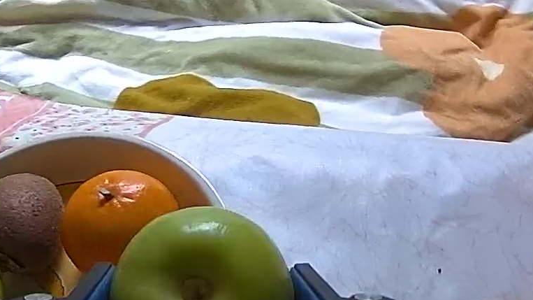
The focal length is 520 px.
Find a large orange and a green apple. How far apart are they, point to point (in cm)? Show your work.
Large orange: pixel (115, 204), depth ≈ 24.8 cm
Green apple: pixel (200, 293), depth ≈ 11.9 cm
Difference across the image ≈ 4.1 cm
Depth difference = 24.8 − 11.9 = 12.9 cm
Total distance = √(difference across the image² + depth difference²) = √(4.1² + 12.9²) = 13.5 cm
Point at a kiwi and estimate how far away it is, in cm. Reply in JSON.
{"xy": [15, 226], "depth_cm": 26.4}
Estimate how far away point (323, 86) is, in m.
0.607
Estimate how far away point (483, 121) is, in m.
0.533
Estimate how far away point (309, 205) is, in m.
0.295
